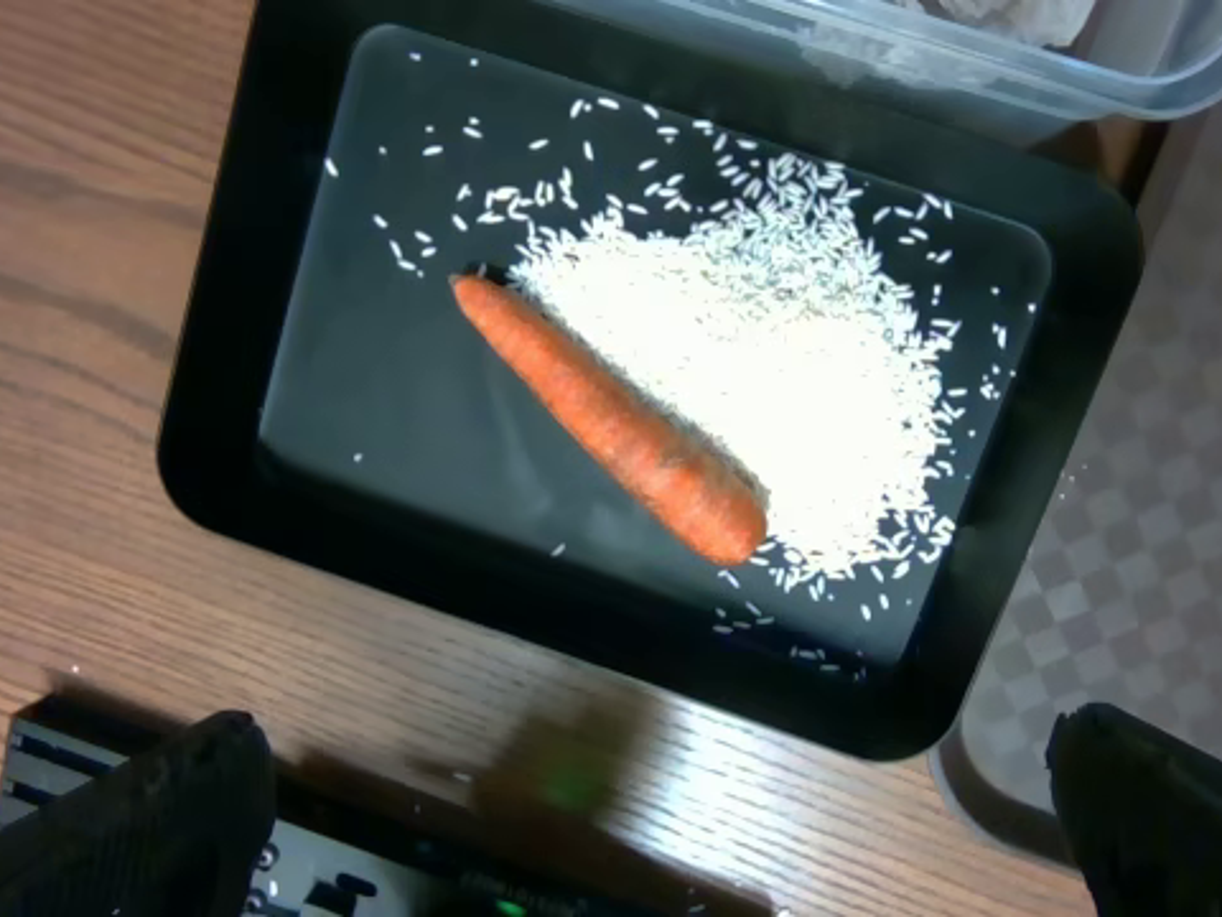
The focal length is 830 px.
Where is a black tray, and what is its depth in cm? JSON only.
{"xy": [334, 370], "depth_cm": 29.6}
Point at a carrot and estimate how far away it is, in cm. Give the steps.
Pixel: (675, 475)
Edge pixels: (465, 278), (755, 550)
Size in pixels = √((755 − 465)² + (550 − 278)²) = 398 px
Real size ≈ 13.2 cm
Distance = focal length × real size / size in pixels = 830 × 13.2 / 398 = 27.5 cm
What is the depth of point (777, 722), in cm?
26.5
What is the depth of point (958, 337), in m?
0.274
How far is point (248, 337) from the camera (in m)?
0.286
